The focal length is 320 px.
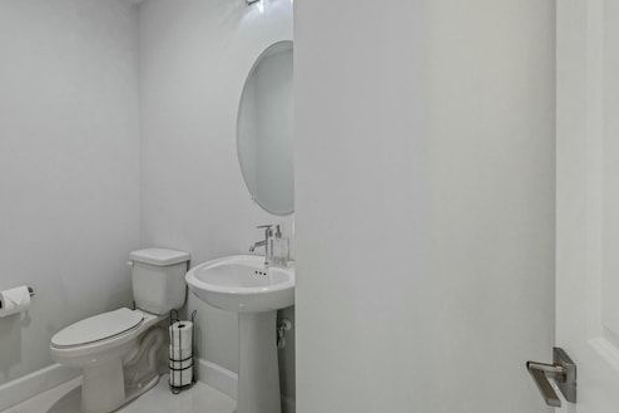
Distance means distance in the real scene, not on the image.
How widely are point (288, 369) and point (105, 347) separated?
953mm

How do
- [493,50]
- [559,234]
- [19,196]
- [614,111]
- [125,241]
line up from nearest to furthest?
[614,111]
[559,234]
[493,50]
[19,196]
[125,241]

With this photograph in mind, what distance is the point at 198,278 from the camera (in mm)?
1501

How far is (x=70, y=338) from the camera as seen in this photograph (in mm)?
1579

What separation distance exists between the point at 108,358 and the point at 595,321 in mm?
1964

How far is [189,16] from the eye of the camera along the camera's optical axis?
1.93 metres

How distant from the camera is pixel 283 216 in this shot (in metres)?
1.67

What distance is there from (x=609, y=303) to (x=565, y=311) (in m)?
0.14

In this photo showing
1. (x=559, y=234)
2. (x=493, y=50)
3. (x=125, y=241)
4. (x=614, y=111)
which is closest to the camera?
(x=614, y=111)

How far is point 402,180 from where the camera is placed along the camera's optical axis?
2.71 ft

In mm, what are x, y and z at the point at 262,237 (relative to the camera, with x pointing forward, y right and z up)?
(1772, -279, -169)

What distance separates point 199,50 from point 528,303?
2.05m

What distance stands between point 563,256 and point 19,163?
2396 millimetres

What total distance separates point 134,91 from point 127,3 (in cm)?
64

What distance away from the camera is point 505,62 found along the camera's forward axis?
2.26ft

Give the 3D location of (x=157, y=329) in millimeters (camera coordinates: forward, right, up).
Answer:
(2103, -1050, -827)

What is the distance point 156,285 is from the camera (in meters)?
1.96

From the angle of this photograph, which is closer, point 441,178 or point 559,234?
point 559,234

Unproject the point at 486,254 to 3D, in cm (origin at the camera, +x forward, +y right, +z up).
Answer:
(74, 38, -10)

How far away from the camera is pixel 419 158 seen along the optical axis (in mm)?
798

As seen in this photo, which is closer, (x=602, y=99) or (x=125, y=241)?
(x=602, y=99)

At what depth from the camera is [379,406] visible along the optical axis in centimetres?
90

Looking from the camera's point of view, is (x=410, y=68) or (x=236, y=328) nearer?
(x=410, y=68)
